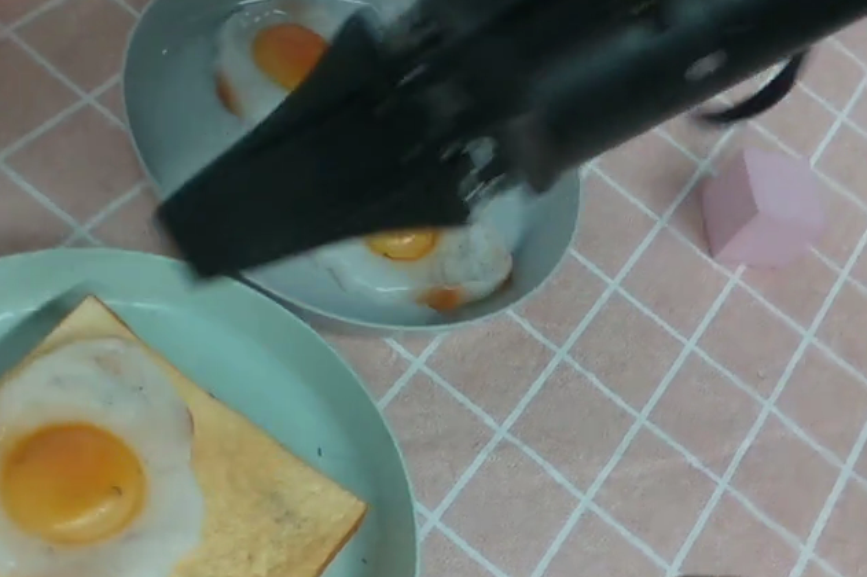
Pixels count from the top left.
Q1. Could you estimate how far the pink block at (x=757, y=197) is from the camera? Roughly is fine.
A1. 51 centimetres

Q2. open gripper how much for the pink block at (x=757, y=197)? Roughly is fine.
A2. 5 centimetres

